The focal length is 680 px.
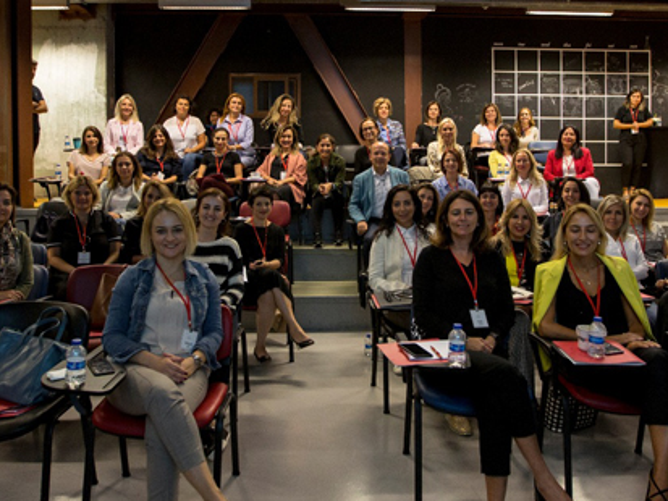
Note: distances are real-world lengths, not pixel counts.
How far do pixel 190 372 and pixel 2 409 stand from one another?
2.29 ft

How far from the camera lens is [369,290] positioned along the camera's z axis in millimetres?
4457

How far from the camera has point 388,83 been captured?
36.4 feet

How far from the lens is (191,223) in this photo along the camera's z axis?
2986 millimetres

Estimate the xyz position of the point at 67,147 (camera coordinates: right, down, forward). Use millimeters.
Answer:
(-3957, -1524, 10146)

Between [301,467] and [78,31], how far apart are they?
9509 mm

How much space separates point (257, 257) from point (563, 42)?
27.3 feet

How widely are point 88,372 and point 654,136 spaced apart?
9065mm

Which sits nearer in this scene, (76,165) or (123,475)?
(123,475)

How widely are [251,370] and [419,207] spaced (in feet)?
5.31

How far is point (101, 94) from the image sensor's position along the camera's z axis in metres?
10.7

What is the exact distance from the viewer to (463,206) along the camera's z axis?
10.6 ft

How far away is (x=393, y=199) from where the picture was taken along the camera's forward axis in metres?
4.55

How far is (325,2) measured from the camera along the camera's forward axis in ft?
35.0

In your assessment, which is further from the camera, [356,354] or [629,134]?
[629,134]

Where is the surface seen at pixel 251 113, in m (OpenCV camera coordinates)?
(-1.33, -2.21, 11.00)

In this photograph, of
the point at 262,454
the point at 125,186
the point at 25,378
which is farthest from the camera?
the point at 125,186

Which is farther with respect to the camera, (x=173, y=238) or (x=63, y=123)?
(x=63, y=123)

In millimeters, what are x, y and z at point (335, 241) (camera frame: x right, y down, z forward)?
(19, -96, 7290)

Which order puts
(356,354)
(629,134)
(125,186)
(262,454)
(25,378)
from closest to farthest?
(25,378)
(262,454)
(356,354)
(125,186)
(629,134)

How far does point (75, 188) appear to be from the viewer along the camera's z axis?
16.1 ft

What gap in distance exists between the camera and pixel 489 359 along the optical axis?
8.76 ft

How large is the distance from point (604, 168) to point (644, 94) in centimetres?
143
